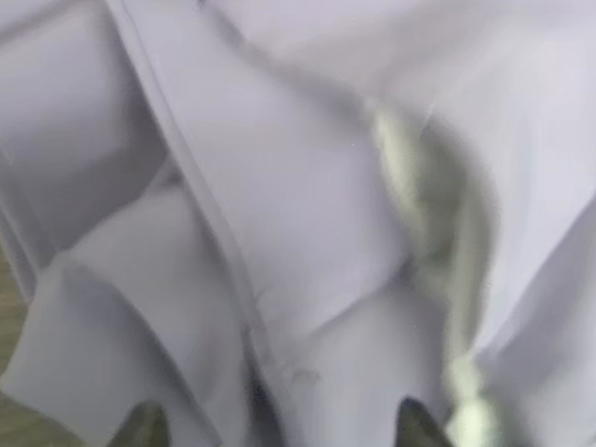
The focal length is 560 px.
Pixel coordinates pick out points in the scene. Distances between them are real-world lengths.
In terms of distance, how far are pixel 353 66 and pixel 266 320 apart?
0.220 ft

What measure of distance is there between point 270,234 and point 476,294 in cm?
5.2

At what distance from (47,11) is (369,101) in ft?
0.340

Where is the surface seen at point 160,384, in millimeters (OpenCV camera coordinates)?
(-31, 33, 132)

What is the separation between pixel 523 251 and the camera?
0.477 ft

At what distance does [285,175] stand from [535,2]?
3.52 inches

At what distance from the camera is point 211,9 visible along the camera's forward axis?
0.153m

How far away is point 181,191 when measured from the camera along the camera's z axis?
0.145m

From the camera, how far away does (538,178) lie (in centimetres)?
14.7

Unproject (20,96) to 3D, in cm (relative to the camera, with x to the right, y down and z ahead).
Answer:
(-8.1, -3.5, 15.5)

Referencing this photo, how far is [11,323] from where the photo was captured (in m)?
0.155

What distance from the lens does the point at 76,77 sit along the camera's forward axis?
0.158m

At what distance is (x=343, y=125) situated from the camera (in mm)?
152

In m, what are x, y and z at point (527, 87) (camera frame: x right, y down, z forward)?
(0.061, -0.034, 0.148)

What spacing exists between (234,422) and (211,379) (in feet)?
0.035

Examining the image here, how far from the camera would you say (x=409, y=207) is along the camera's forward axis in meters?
0.150

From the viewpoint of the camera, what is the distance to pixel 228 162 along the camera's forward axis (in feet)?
0.473
